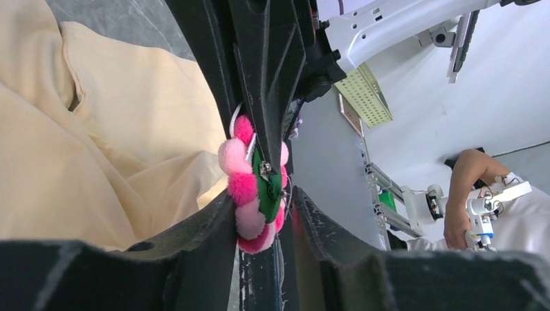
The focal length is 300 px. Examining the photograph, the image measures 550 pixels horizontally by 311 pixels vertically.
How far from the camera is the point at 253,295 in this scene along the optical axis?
34.0 cm

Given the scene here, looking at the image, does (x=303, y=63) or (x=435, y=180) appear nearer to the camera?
(x=303, y=63)

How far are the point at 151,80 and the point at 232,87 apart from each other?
0.731 ft

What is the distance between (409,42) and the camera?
1.032 meters

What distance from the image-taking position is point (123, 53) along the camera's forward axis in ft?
1.004

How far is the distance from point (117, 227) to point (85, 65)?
0.524 ft

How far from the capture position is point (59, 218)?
0.678ft

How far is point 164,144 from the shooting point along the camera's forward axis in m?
0.309

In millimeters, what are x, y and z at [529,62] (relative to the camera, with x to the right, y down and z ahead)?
(1045, -382, 1203)

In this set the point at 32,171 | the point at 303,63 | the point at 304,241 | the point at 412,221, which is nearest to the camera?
the point at 304,241

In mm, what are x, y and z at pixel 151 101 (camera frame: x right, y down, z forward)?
(-130, -56, 314)

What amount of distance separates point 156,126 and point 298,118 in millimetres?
322

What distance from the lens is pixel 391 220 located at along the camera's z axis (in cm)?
84.2

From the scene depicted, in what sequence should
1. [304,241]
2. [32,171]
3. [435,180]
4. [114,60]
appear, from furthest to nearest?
[435,180] > [114,60] > [32,171] > [304,241]

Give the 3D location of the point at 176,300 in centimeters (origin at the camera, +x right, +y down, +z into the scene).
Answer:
(-1.9, 2.8, 5.8)

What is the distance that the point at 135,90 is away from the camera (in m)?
0.303

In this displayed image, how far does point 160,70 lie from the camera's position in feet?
1.105

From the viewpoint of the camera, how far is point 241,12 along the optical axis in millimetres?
122

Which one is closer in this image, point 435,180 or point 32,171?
point 32,171

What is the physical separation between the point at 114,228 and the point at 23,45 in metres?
0.162

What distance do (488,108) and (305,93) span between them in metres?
1.502

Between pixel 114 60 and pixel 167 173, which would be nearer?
pixel 167 173

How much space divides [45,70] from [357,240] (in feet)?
0.849
